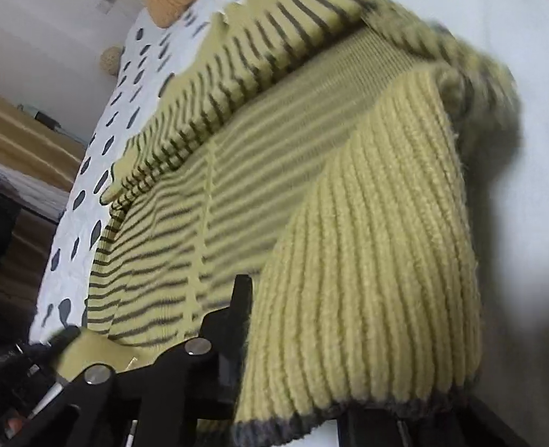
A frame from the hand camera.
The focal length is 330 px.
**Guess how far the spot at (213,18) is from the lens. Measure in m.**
0.457m.

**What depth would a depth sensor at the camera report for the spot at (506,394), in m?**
0.096m.

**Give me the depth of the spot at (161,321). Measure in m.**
0.265m.

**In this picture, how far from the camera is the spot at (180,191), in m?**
0.340m.

